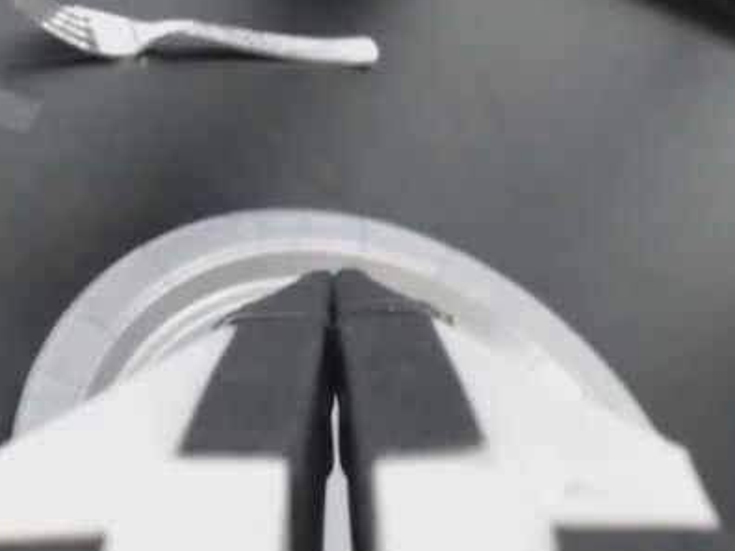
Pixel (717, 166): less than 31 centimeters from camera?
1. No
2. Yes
1

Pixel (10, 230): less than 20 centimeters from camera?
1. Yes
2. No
2

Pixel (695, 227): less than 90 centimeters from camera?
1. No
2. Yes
2

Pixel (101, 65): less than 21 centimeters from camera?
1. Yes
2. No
2

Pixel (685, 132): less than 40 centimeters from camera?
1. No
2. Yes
1

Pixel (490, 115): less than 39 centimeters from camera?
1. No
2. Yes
1

